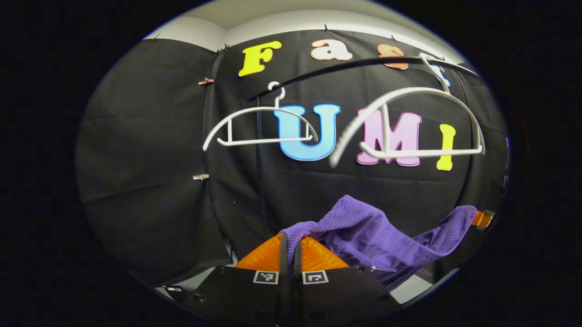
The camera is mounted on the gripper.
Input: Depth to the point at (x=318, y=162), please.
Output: 65.5 centimeters
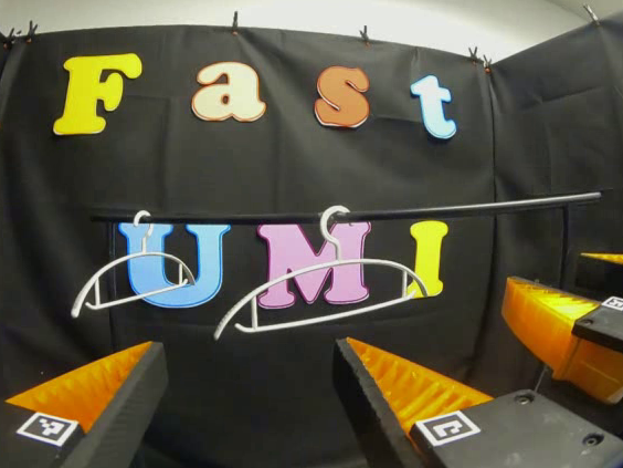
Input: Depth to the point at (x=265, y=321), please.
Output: 99.1 centimeters
